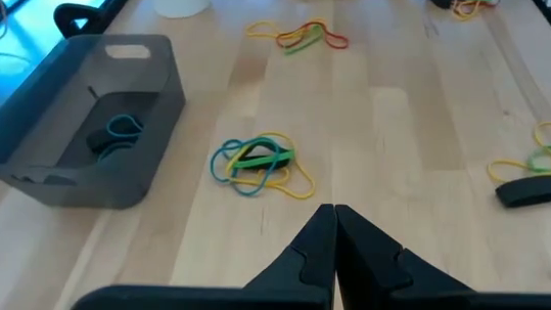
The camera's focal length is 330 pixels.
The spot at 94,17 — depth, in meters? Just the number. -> 0.566
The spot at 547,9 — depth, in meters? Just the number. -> 0.509
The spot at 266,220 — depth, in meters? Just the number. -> 0.322
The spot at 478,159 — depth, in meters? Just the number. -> 0.343
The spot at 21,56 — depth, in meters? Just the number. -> 2.230
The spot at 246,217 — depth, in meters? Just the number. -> 0.326
